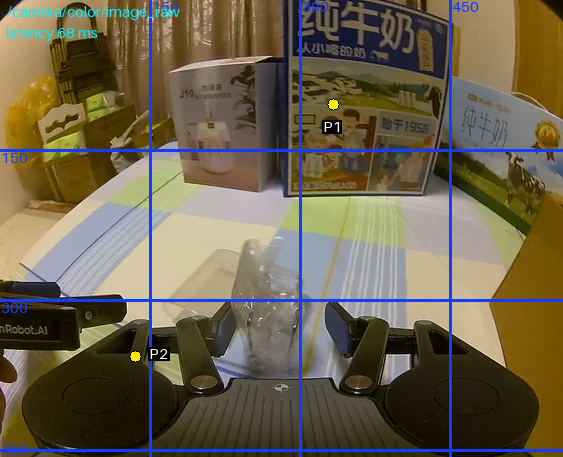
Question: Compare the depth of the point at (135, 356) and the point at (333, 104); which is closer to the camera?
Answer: the point at (135, 356)

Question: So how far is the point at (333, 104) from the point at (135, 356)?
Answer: roughly 31.4 centimetres

